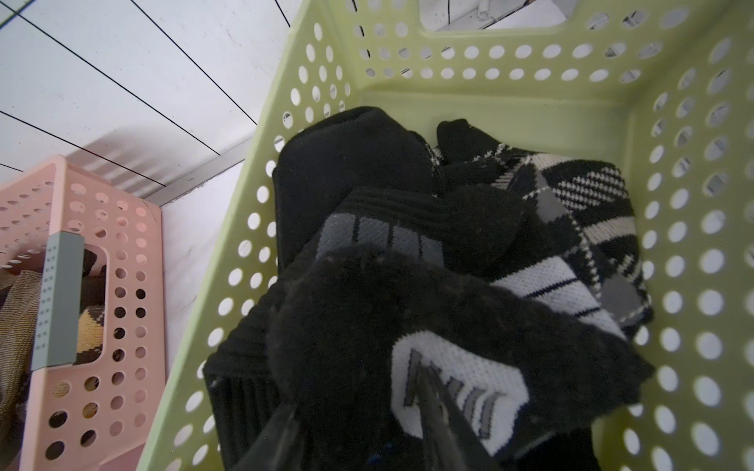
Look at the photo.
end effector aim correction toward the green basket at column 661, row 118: Right by 0.158 m; up by 0.077 m.
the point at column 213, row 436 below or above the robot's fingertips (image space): Below.
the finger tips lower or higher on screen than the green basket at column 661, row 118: Lower.
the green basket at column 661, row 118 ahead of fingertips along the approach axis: 0.092 m.
